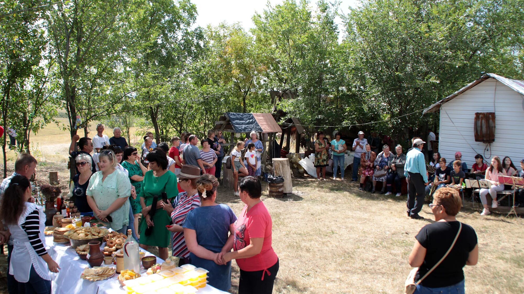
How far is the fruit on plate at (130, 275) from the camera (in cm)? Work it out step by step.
Edges: (117, 278), (139, 273)
Actual size: about 18.2 cm
Size in pixels = sqrt((139 - 117)^2 + (278 - 273)^2) = 23 px
Focal length: about 330 px
Depth = focal length * actual size / size in pixels = 330 * 18.2 / 23 = 261.1 cm
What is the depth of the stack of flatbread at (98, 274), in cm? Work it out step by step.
Edges: (81, 274), (115, 273)
Actual size: about 29.0 cm
Size in pixels = sqrt((115 - 81)^2 + (274 - 273)^2) = 34 px
Depth = focal length * actual size / size in pixels = 330 * 29.0 / 34 = 281.5 cm
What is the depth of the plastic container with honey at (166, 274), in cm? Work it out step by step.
Edges: (160, 275), (173, 272)
Actual size: about 11.1 cm
Size in pixels = sqrt((173 - 160)^2 + (275 - 272)^2) = 13 px
Depth = focal length * actual size / size in pixels = 330 * 11.1 / 13 = 281.8 cm
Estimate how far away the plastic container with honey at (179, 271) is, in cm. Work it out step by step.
Edges: (170, 270), (186, 271)
Actual size: about 13.5 cm
Size in pixels = sqrt((186 - 170)^2 + (271 - 270)^2) = 16 px
Depth = focal length * actual size / size in pixels = 330 * 13.5 / 16 = 278.4 cm
